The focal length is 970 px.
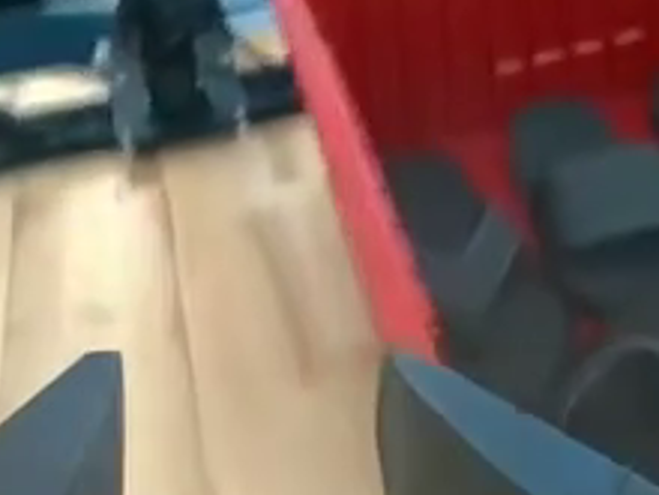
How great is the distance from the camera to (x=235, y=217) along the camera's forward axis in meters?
0.80

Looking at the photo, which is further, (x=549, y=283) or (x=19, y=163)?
(x=19, y=163)

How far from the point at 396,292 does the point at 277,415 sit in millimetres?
243

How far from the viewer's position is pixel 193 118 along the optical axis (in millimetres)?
896

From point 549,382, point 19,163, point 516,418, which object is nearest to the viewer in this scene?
point 516,418

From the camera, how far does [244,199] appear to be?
32.21 inches

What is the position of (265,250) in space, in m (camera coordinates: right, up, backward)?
(-0.053, -0.002, -0.766)

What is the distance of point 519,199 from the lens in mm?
751

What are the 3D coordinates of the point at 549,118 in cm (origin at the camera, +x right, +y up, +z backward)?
(16.5, 10.0, -78.0)

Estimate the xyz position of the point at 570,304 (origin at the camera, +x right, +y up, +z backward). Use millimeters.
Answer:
(151, -36, -657)

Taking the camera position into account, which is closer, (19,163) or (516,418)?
(516,418)

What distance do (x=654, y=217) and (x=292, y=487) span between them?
0.936ft

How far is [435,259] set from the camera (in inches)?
24.82

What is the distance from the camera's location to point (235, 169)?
2.807 ft

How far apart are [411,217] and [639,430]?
0.22 metres

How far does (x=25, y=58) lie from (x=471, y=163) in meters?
0.57

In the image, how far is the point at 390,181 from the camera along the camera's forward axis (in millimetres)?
740

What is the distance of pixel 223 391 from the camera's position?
65.4cm

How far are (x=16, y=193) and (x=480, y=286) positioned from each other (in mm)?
452

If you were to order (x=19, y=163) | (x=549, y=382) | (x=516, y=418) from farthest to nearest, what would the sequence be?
(x=19, y=163) > (x=549, y=382) > (x=516, y=418)

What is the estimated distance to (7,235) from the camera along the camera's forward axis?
2.655ft

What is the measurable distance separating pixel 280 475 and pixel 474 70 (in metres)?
0.36
